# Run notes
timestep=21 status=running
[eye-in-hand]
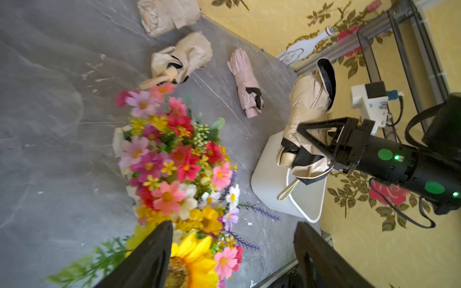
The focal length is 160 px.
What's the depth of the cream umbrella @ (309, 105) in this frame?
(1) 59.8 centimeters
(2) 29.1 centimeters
(2)
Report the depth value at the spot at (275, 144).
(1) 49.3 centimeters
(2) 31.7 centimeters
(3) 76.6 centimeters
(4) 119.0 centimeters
(1)
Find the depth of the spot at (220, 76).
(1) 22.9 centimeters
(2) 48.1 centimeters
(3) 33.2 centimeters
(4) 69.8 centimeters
(2)
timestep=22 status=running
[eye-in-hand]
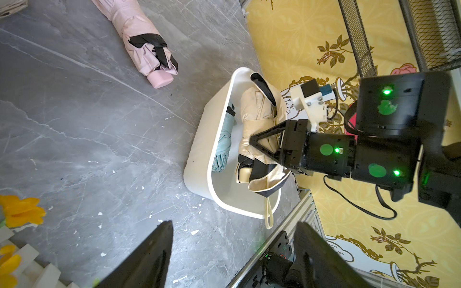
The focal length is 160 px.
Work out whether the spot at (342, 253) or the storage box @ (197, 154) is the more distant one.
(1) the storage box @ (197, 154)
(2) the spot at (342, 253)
(2)
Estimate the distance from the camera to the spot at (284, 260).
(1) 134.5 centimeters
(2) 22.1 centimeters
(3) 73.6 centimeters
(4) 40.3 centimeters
(4)
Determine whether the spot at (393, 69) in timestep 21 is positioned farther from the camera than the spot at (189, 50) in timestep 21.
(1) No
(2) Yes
(2)
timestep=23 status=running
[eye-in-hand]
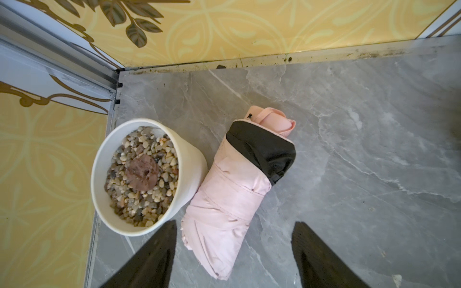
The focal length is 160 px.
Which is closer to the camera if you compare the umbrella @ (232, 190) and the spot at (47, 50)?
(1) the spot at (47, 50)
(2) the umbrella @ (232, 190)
(2)
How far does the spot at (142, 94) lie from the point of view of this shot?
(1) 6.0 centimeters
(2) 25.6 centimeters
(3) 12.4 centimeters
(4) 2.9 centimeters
(2)
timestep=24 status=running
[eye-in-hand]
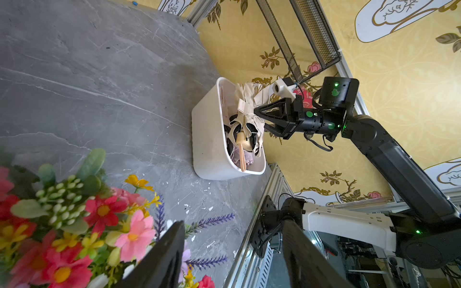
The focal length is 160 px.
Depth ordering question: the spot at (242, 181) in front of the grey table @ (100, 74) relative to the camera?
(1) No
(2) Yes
(1)
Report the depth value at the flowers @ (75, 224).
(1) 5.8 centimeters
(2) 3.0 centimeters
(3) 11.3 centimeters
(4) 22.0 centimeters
(3)
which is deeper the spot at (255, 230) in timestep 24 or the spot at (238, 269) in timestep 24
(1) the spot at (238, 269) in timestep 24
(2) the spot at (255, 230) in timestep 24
(2)
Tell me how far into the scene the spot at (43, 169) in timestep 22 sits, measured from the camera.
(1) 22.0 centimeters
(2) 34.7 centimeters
(1)
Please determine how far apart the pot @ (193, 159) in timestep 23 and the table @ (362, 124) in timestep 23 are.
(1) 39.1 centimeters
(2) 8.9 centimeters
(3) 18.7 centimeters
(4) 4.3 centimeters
(3)
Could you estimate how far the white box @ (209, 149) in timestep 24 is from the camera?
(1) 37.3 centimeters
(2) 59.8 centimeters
(1)
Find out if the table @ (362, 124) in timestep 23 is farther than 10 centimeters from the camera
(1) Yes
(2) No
(1)
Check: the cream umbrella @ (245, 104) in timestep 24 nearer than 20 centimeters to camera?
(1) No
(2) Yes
(1)
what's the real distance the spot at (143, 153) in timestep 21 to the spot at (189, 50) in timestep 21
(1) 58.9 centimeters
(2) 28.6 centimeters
(2)
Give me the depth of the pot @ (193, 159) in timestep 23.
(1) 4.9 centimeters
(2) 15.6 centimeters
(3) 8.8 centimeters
(2)
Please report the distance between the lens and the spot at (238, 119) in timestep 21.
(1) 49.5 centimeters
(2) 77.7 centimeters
(1)
